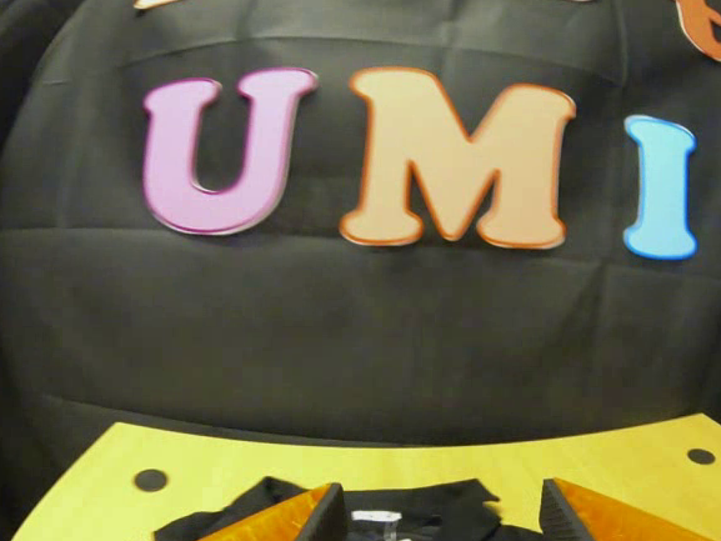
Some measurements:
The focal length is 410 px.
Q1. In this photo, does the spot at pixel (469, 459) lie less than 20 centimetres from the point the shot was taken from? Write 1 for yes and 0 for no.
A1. 0

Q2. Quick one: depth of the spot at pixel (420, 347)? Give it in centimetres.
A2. 56.4

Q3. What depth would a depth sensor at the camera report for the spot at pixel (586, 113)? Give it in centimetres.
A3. 50.4

